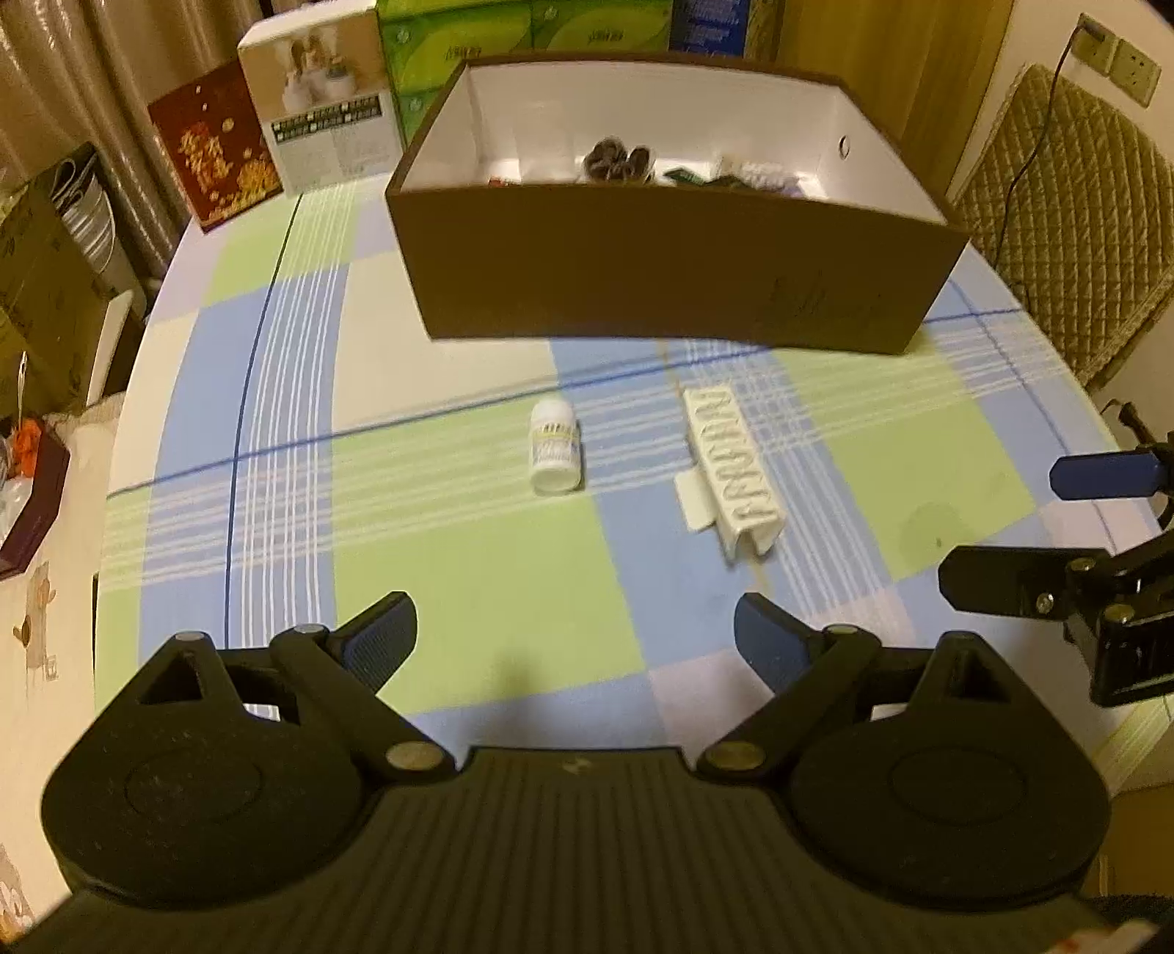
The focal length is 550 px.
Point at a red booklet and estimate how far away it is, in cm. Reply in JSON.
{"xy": [213, 166], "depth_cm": 37.5}
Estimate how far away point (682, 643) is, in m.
0.249
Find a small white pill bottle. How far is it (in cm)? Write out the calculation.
Position in the image: (555, 453)
Edge pixels: (556, 395), (556, 494)
Size in pixels = 494 − 395 = 99 px
Real size ≈ 5.4 cm
Distance from the camera = focal length × real size ÷ size in pixels = 550 × 5.4 ÷ 99 = 30.0 cm
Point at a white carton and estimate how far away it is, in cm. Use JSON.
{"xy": [322, 118], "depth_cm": 38.5}
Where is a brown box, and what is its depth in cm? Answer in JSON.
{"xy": [660, 271], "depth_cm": 29.0}
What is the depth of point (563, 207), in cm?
25.2
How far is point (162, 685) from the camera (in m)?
0.067
